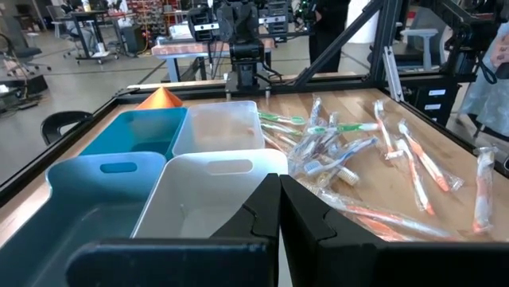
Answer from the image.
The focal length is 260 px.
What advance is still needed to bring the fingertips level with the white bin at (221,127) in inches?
approximately 16.0 inches
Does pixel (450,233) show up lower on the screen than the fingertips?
yes
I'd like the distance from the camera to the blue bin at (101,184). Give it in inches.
approximately 13.2 inches
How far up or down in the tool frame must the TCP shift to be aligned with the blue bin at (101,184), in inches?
down 4.2 inches
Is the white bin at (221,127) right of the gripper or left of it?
left
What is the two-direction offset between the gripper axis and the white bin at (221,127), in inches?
left 3.2 inches, then down 3.5 inches
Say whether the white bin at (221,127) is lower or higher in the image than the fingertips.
higher
